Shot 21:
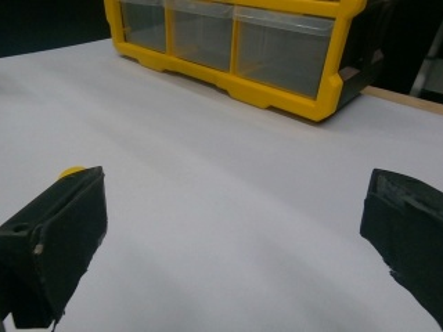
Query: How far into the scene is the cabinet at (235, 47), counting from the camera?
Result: 0.366 metres
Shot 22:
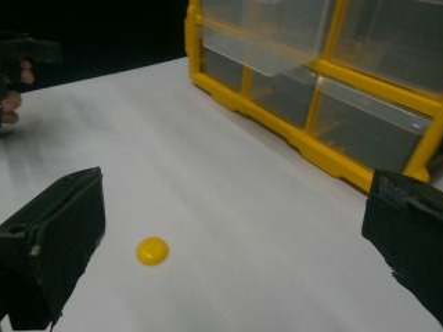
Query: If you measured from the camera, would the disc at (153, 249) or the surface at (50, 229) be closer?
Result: the surface at (50, 229)
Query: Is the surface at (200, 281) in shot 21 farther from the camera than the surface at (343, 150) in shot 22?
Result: no
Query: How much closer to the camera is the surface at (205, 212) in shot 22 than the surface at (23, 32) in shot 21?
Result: 0.219 metres
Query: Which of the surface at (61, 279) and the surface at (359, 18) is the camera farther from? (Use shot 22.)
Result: the surface at (359, 18)
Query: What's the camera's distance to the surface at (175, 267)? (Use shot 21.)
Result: 0.180 metres
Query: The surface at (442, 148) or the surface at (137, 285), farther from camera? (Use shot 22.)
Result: the surface at (442, 148)
